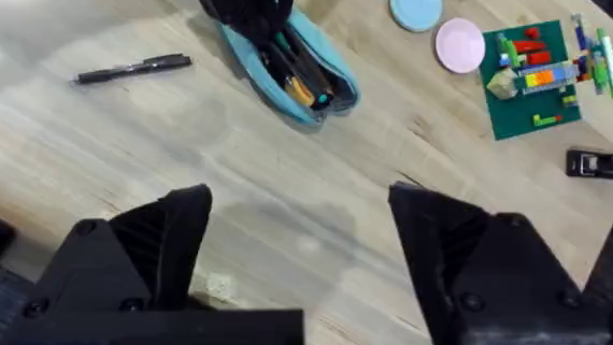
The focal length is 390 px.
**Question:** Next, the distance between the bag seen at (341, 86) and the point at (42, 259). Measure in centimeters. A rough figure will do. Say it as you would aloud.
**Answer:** Forty centimetres

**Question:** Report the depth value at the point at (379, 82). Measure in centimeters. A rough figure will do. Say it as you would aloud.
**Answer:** Fifty-five centimetres

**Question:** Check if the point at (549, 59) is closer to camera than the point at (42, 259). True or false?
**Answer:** False

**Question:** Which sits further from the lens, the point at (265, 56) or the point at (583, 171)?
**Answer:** The point at (583, 171)

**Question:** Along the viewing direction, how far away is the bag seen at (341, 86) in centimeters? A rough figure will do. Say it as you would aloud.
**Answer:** Forty-six centimetres

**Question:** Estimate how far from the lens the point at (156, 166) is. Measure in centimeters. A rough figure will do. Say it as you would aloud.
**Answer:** Forty-seven centimetres

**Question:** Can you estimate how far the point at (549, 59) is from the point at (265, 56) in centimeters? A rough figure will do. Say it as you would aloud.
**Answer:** Forty-three centimetres

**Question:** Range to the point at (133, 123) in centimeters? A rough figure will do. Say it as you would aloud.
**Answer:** Forty-seven centimetres

